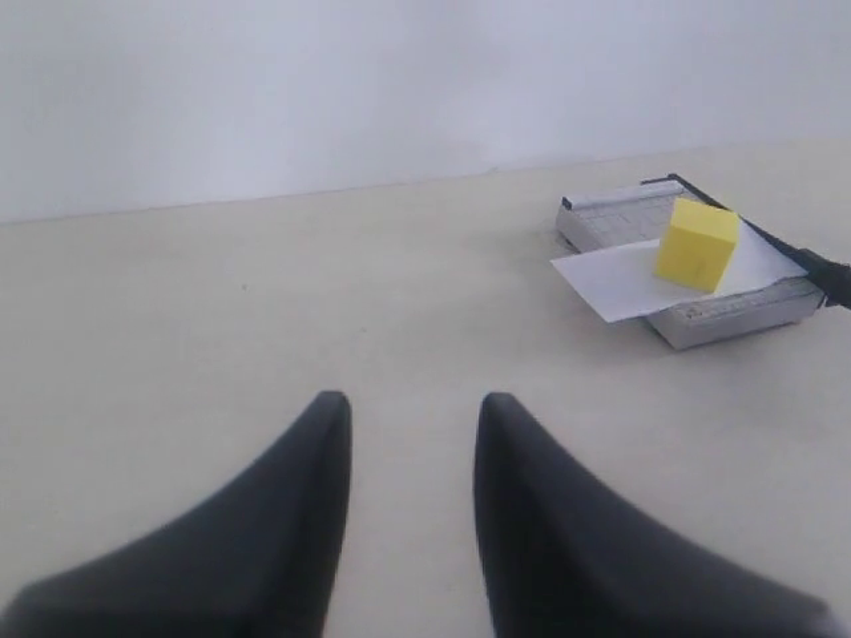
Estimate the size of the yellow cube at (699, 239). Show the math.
Actual size ≈ 8.3 cm
Edge pixels: (684, 285), (711, 206)
Apparent size = √((711 − 684)² + (285 − 206)²) = 83 px
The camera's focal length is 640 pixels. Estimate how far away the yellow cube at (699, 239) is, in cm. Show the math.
Depth = focal length × actual size / apparent size = 640 × 8.3 / 83 = 64.0 cm
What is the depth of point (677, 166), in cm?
92.8
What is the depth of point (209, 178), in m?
0.732
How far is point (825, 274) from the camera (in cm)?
66.5
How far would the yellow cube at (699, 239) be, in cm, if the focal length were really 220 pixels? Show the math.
Depth = focal length × actual size / apparent size = 220 × 8.3 / 83 = 22.0 cm
